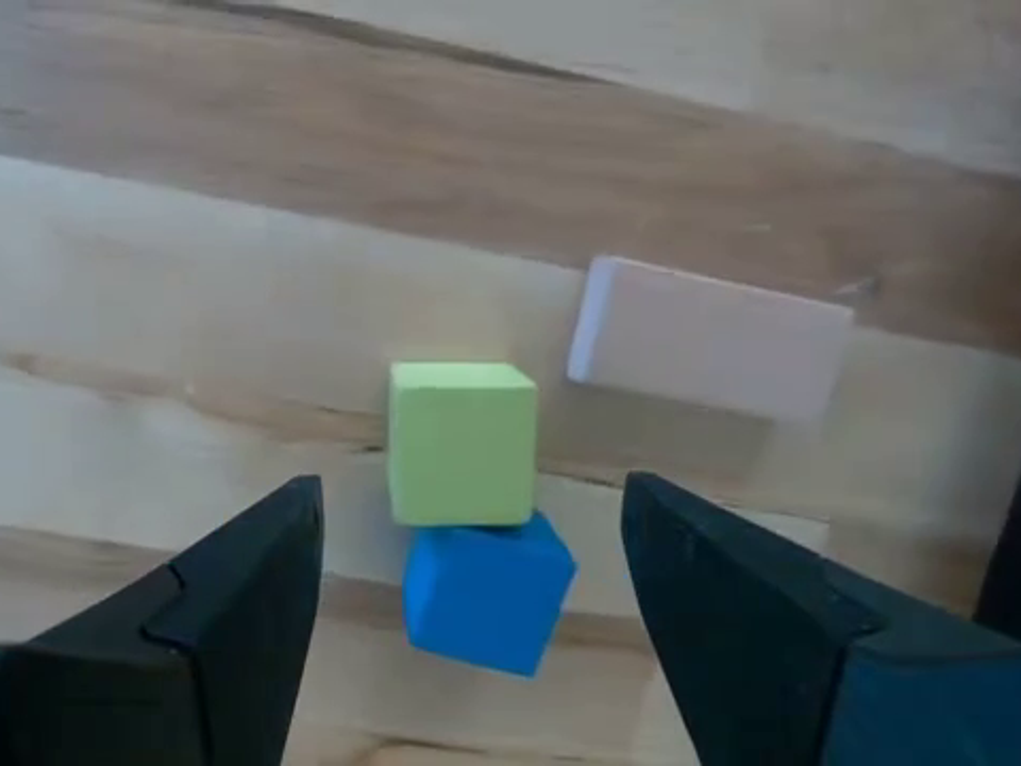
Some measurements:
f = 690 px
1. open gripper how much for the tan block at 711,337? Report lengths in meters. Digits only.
0.028
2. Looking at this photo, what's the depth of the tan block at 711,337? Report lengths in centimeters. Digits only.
16.0
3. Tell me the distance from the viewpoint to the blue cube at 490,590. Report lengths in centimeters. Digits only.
14.7
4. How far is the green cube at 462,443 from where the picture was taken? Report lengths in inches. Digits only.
5.6
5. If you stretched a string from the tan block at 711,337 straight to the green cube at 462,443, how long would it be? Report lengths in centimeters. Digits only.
6.6
